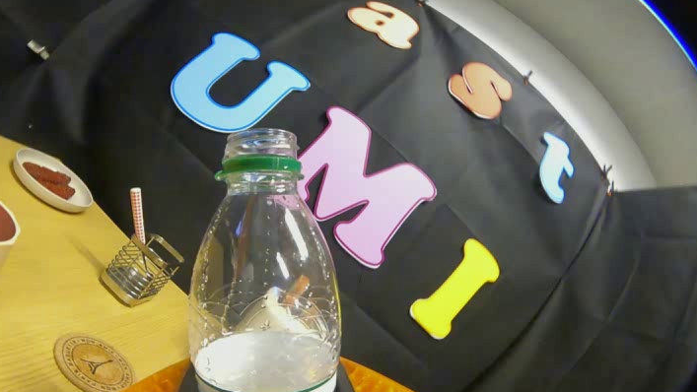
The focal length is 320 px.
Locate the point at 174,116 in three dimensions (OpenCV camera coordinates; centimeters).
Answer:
(-42.5, -24.7, 71.7)

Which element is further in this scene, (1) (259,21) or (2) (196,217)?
(1) (259,21)

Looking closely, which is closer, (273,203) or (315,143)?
(273,203)

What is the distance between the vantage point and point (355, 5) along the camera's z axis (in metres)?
0.934

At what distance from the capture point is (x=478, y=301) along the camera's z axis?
2.612 feet

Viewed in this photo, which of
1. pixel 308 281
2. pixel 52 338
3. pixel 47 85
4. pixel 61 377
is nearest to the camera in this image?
pixel 308 281

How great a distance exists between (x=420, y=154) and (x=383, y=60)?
0.344m

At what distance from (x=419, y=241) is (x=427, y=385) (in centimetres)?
45.3

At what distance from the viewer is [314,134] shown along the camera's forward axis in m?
0.777

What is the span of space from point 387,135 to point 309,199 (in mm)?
286

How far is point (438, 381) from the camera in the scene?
729mm

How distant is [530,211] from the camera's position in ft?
2.971

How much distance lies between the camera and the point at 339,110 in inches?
31.83

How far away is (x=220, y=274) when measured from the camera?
9.9 cm

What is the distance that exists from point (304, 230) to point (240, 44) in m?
0.902

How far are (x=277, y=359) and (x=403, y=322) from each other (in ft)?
2.371

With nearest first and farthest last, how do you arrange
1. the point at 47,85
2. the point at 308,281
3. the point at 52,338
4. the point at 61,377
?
the point at 308,281 < the point at 61,377 < the point at 52,338 < the point at 47,85

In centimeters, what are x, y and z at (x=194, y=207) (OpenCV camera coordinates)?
(-35.0, 2.5, 68.2)

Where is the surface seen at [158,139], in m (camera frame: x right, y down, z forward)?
(-0.462, -0.178, 0.697)

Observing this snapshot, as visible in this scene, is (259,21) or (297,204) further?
(259,21)

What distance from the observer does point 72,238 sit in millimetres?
404

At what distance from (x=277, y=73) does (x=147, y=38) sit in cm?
45.5

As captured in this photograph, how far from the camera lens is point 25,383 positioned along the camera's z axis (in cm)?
10.8
